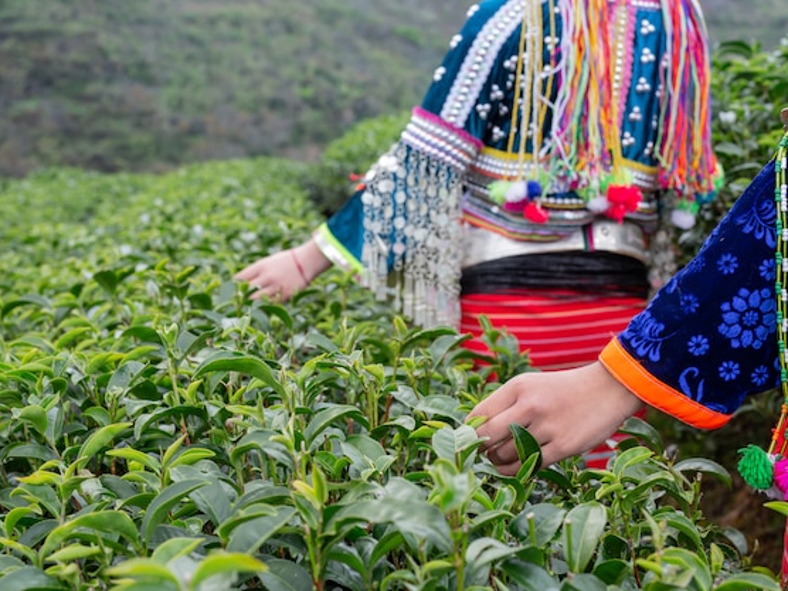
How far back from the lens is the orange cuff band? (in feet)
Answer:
4.2 ft
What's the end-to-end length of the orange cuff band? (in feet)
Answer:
0.4 ft
